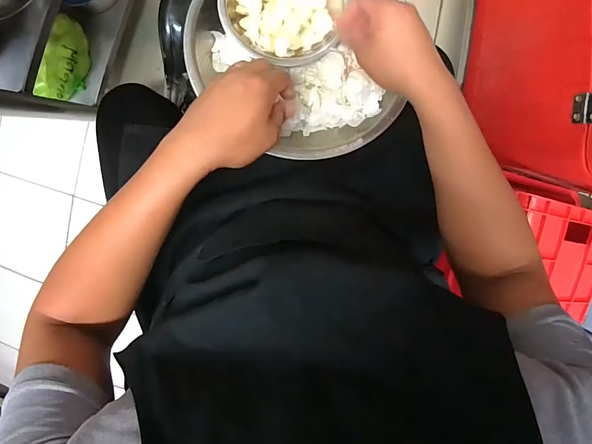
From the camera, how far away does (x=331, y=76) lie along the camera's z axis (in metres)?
0.500

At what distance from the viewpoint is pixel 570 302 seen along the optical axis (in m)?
0.730

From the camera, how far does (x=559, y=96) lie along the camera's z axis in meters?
0.538

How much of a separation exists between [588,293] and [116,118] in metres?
1.073

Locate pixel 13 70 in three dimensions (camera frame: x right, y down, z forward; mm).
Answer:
(-424, -207, 449)

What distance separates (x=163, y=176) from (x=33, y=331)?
20.6 centimetres

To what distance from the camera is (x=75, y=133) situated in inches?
37.91

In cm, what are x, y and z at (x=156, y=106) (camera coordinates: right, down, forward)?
(-26.1, -21.0, 68.7)

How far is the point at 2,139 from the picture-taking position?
0.924 meters

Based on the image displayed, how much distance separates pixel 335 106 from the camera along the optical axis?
1.714ft

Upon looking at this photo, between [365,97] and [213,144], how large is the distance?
24.2 cm

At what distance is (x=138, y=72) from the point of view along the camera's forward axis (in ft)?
3.181

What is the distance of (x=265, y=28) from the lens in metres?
0.483

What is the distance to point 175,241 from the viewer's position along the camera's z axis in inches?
17.91

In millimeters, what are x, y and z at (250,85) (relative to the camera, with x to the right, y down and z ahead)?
(-45, -135, 376)

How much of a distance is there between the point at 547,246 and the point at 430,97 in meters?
0.512
